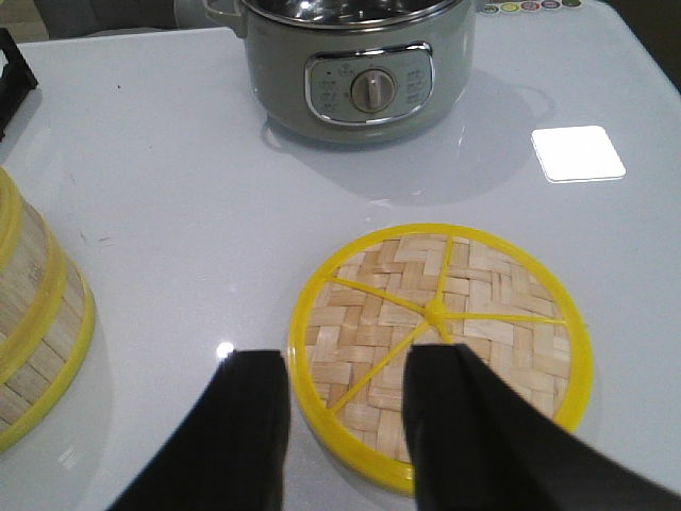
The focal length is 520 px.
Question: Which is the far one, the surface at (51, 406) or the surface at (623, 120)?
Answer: The surface at (623, 120).

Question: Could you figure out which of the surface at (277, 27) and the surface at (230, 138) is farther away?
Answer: The surface at (230, 138).

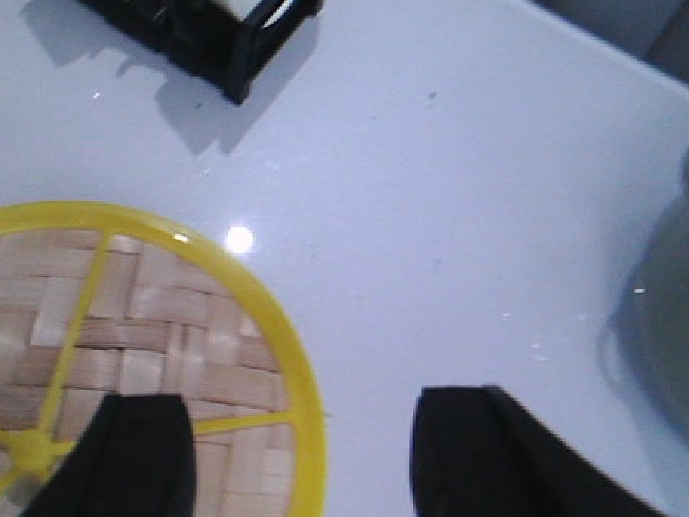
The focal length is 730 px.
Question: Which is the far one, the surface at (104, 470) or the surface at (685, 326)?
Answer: The surface at (685, 326).

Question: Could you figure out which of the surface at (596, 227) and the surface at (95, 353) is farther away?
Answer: The surface at (596, 227).

